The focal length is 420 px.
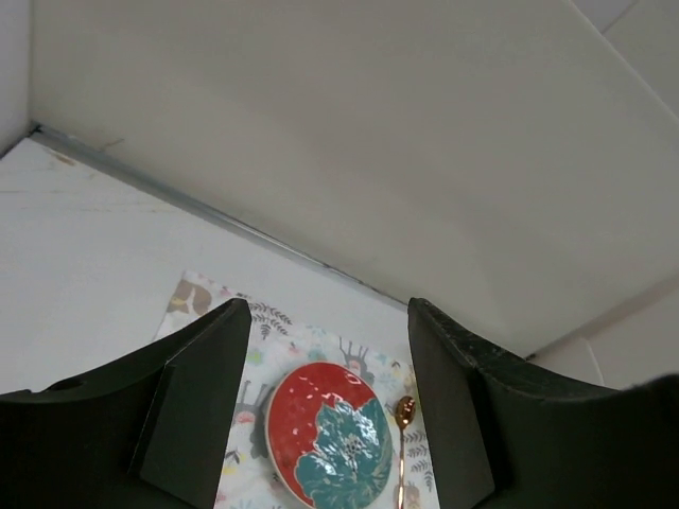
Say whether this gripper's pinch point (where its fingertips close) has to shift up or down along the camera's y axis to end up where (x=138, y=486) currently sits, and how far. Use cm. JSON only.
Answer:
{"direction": "down", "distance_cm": 2.3}

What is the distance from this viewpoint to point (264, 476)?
0.525m

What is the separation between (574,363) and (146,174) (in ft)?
3.279

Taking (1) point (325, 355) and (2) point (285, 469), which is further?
(1) point (325, 355)

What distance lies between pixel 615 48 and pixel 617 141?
142 mm

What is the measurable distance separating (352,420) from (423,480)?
0.516 ft

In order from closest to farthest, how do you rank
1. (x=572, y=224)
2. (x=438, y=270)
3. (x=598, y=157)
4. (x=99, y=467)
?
(x=99, y=467) → (x=598, y=157) → (x=572, y=224) → (x=438, y=270)

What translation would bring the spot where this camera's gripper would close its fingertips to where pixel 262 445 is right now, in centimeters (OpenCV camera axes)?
(-9.9, 22.8, 39.5)

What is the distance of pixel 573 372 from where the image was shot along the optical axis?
96.7cm

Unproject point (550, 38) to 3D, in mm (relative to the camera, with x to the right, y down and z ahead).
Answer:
(261, -279, 516)

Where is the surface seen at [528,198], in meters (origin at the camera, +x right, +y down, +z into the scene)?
(0.316, -0.105, 0.701)

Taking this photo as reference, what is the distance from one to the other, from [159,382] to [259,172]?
639 millimetres

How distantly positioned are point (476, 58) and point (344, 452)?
0.574 metres

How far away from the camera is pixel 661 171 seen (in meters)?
0.650

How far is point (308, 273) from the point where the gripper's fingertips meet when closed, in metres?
0.636

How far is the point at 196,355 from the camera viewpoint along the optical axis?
0.314ft

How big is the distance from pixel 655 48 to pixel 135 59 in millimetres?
687

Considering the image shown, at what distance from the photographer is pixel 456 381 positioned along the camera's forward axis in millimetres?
85

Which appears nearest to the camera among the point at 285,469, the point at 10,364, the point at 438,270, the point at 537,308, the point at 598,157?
the point at 10,364

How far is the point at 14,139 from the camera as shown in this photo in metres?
0.605

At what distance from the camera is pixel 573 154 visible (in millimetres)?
636

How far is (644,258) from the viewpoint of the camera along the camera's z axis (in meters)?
0.797

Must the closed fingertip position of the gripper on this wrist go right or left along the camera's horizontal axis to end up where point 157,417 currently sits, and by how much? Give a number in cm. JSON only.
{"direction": "left", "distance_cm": 2.8}

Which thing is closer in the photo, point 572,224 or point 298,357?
point 298,357

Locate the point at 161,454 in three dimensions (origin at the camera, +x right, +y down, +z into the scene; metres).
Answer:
(-0.034, 0.037, 0.078)

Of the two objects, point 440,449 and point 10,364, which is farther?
point 10,364

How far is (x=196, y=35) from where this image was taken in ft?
1.746
